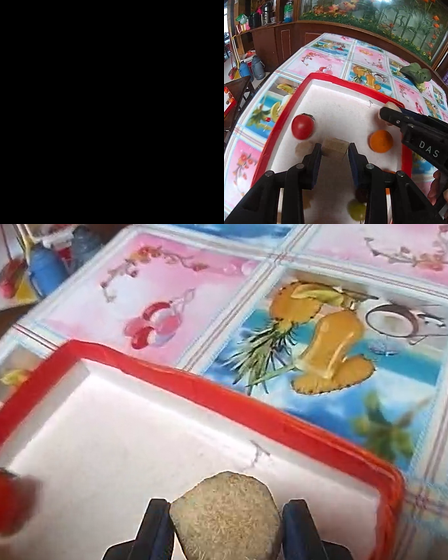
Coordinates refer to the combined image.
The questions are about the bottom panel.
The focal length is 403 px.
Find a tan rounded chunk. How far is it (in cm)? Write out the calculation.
Pixel: (227, 532)
Endpoints: (185, 556), (279, 507)
Apparent size = √((279 − 185)² + (556 − 507)²) = 106 px
Real size ≈ 3.0 cm
Depth = focal length × real size ÷ apparent size = 403 × 3.0 ÷ 106 = 11.4 cm
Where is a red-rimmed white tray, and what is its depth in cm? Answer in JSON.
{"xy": [233, 398], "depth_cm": 17.2}
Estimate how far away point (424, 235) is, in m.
0.271
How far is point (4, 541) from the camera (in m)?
0.179
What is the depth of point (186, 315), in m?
0.261
